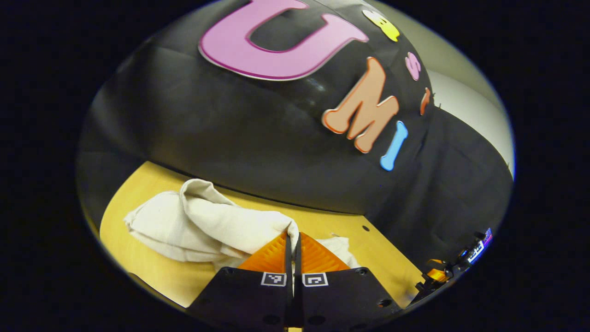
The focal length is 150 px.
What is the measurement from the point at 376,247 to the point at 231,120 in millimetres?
777

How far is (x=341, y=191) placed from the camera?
501mm

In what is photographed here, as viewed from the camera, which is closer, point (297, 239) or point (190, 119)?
point (297, 239)

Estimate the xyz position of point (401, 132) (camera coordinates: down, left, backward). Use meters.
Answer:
(-0.168, -0.444, -0.471)

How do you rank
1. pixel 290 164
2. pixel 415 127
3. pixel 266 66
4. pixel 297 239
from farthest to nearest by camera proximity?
1. pixel 415 127
2. pixel 290 164
3. pixel 266 66
4. pixel 297 239

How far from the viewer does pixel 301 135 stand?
32.9cm

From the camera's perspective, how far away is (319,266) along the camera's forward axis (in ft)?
0.241

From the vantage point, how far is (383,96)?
13.19 inches

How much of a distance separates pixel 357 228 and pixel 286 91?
69.8cm

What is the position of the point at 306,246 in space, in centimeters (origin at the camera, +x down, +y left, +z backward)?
(7.2, -1.0, -10.5)

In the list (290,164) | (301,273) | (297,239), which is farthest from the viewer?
(290,164)

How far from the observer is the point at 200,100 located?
0.203 metres

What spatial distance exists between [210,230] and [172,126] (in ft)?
0.836

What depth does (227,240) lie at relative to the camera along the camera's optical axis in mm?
114

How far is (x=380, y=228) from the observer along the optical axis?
76.3cm

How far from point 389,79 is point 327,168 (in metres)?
0.398

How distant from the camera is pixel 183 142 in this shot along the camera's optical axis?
0.248 m

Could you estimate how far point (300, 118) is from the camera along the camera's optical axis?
0.297 metres

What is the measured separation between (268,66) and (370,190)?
0.635m

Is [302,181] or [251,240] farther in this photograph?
[302,181]

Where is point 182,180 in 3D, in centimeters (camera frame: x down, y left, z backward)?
(3.8, 31.0, -32.6)

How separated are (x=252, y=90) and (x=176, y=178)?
32.9 centimetres

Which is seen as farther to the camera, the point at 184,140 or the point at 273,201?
the point at 273,201
